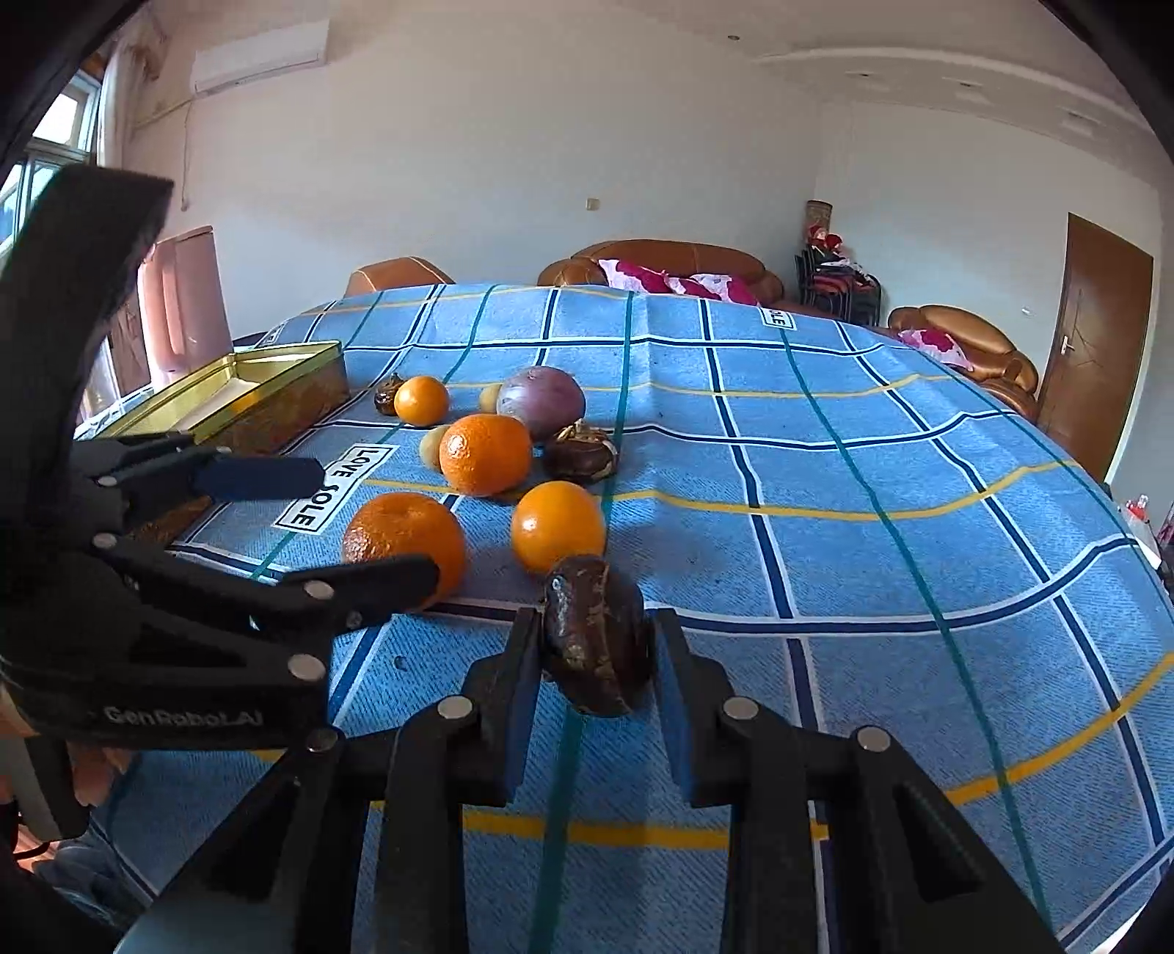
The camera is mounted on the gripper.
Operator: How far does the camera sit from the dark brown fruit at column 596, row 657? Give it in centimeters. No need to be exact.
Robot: 10 centimeters
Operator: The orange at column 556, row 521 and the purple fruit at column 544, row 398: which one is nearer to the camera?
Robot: The orange
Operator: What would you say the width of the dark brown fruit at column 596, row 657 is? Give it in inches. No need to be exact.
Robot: 1 inch
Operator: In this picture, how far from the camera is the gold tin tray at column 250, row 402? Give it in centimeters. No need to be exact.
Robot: 24 centimeters
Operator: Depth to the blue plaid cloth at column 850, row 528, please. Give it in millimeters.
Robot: 206 millimeters
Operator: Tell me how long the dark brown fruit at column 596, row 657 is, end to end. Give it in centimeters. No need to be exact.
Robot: 4 centimeters
